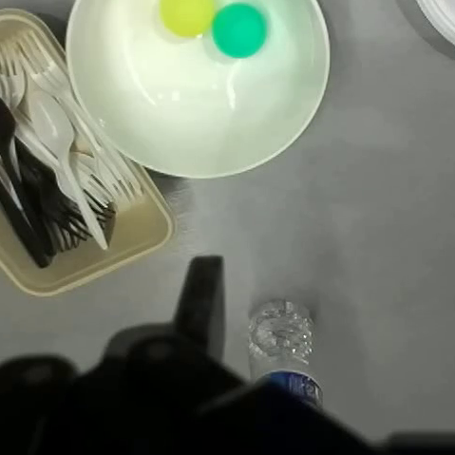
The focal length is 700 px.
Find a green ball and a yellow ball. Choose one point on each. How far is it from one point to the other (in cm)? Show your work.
Green ball: pixel (238, 28), depth ≈ 49.2 cm
Yellow ball: pixel (188, 4), depth ≈ 48.9 cm
Difference across the image ≈ 3.8 cm
Depth difference = 49.2 - 48.9 = 0.3 cm
Distance = √(difference across the image² + depth difference²) = √(3.8² + 0.3²) = 3.8 cm
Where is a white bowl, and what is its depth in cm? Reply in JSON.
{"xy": [197, 110], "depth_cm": 54.3}
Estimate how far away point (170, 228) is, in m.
0.579
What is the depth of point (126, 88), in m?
0.521
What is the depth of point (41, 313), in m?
0.666
